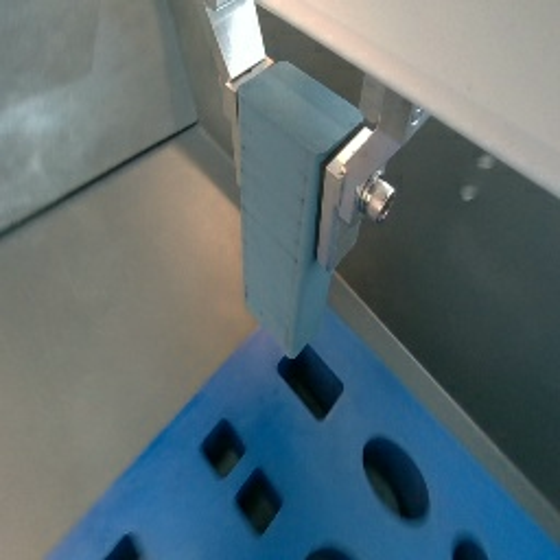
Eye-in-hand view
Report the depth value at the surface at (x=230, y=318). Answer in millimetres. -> 315mm, roughly.
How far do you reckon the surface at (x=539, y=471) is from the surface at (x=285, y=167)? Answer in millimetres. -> I'd say 274mm.
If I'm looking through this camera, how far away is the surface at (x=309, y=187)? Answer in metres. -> Estimated at 0.118m.
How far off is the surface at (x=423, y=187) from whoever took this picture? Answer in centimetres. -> I'd estimate 26.6cm.
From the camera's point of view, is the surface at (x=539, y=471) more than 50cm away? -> Nope.
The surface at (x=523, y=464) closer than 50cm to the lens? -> Yep.
